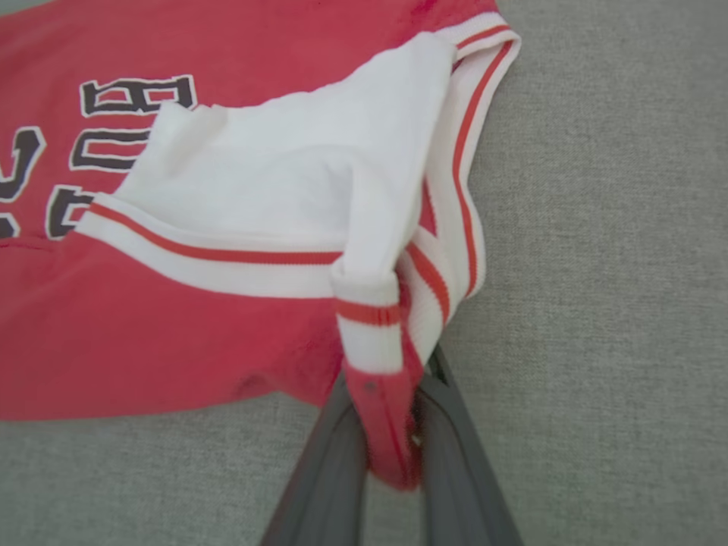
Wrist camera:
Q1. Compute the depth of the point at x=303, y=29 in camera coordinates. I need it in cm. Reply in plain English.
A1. It's roughly 17.5 cm from the lens.

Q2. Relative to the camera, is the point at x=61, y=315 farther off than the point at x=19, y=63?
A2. No

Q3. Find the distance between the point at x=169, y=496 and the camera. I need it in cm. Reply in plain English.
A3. The camera is 12.8 cm from the point at x=169, y=496.

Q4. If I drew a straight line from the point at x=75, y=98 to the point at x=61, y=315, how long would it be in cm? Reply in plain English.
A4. Looks like 11.1 cm.

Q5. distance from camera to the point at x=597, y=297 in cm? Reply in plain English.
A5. 12.4 cm, roughly.

